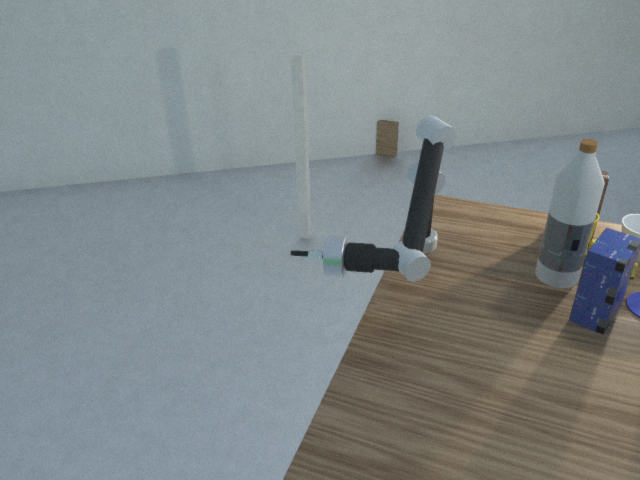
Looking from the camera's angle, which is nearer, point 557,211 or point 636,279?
point 557,211

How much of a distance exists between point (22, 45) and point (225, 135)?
45.60 inches

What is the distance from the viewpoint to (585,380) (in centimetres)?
107.0

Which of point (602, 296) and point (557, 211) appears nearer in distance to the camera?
point (602, 296)

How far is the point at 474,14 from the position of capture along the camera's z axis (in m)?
3.55

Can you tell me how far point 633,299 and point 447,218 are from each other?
456mm

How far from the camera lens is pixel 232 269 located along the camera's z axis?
2.92m

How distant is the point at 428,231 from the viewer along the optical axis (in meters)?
1.38

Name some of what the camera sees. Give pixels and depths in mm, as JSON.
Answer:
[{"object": "box", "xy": [604, 279], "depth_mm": 1110}]

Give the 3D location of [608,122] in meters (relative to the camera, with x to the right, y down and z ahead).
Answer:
(1.938, -0.789, 4.128)

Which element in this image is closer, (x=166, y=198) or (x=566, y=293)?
(x=566, y=293)

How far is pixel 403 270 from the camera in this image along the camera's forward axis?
3.860 feet

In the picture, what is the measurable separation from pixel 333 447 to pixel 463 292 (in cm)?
47.1

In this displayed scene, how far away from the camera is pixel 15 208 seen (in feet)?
11.28

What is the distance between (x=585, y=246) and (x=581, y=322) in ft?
0.52

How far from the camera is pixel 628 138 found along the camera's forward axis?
159.63 inches

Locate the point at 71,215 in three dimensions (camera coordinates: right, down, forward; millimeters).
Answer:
(-1361, -134, 3365)

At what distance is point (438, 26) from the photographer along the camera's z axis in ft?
11.64
